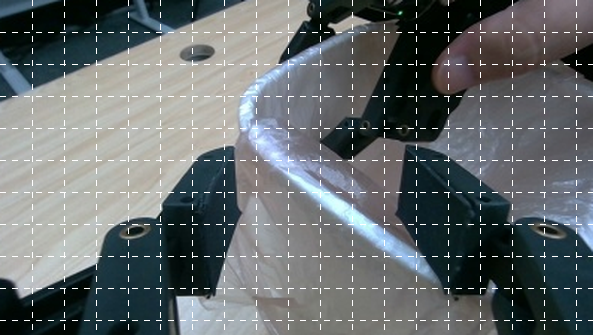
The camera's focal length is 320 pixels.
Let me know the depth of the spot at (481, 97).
6.9 inches
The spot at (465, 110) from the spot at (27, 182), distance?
14.6 inches
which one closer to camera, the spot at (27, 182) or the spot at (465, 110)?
The spot at (465, 110)
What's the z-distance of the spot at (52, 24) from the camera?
69.9 inches
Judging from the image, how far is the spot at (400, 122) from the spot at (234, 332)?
6.8 inches
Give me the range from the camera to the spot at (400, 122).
5.7 inches
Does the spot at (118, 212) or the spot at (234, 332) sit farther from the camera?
The spot at (118, 212)
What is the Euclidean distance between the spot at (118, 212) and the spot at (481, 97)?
11.3 inches
